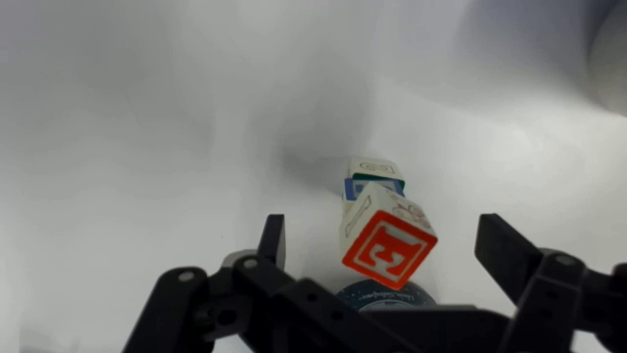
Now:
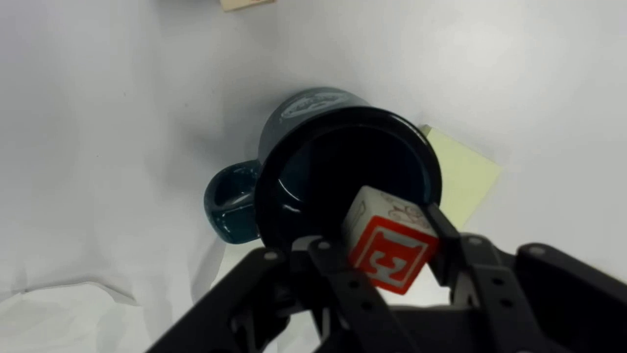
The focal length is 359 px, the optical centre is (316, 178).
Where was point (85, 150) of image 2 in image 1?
[169, 268]
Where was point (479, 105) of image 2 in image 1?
hidden
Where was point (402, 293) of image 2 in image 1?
moved
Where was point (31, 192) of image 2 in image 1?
[109, 286]
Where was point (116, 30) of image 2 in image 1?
[233, 189]
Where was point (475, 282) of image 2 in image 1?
on the gripper
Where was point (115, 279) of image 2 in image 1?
out of view
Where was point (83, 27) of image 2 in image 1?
[206, 180]
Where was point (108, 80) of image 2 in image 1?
[211, 223]
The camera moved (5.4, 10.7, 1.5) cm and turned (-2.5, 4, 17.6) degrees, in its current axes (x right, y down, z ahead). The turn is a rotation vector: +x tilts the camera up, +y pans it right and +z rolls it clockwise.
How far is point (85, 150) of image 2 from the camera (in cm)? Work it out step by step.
Match in image 1: (169, 268)
Lens distortion: small
With the camera's turn undone = (169, 268) rotated by (2.5, -4, -17.6) degrees = (174, 299)
Disparity in y = 299 − 150 = 149 px
Pixels from centre = 299 − 178 = 121 px
Depth = (focal length × move down − pixels from centre × move ahead) ÷ disparity = (359 × 10.7 − 121 × 1.5) ÷ 149 = (3841.3 − 181.5) ÷ 149 = 3659.8 ÷ 149 = 24.6 cm
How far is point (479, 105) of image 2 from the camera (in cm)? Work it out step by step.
Match in image 1: hidden, so can't triangulate
Estimated depth ≈ 28.3 cm
